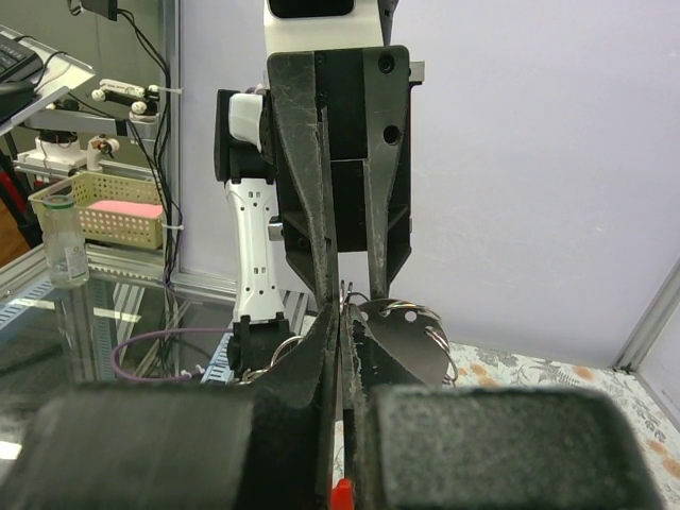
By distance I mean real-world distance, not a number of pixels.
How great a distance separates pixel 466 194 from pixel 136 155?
102.9 cm

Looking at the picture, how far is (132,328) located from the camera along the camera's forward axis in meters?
0.72

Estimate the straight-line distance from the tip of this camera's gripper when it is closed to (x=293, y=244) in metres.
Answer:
0.08

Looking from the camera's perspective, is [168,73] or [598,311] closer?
[168,73]

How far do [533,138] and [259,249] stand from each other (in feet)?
1.72

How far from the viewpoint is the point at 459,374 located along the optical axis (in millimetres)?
771

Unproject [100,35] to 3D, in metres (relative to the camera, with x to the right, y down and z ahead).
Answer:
(-1.254, -1.156, 2.118)

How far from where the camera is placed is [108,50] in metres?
2.15

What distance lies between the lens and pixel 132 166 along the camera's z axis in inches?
50.67

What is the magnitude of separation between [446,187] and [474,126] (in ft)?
0.39

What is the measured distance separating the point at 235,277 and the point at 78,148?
78.3cm

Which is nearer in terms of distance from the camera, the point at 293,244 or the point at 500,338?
the point at 293,244

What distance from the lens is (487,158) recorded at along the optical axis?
2.480 ft

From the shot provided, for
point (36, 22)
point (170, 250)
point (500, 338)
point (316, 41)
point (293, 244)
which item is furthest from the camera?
point (36, 22)

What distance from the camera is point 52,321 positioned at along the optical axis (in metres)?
0.70

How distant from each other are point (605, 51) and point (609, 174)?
8.32 inches

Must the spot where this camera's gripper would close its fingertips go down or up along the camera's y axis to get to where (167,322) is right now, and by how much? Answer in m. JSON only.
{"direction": "down", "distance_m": 0.096}

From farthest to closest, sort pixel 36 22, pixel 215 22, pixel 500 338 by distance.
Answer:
1. pixel 36 22
2. pixel 500 338
3. pixel 215 22

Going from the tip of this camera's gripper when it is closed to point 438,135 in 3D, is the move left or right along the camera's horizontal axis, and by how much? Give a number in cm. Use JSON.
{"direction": "right", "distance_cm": 17.0}

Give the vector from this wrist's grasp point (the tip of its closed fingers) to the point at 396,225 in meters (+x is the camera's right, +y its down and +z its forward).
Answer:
(0.028, -0.036, 0.066)

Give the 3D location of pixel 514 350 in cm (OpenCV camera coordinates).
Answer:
(38.9, 20.5, 94.1)

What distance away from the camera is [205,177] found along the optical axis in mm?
802

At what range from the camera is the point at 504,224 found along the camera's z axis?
0.81 m

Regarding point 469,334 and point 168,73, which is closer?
point 168,73

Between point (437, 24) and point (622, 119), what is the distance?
36.0cm

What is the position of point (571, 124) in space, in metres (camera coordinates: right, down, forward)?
(0.397, -0.236, 0.720)

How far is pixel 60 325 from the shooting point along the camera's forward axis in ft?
2.29
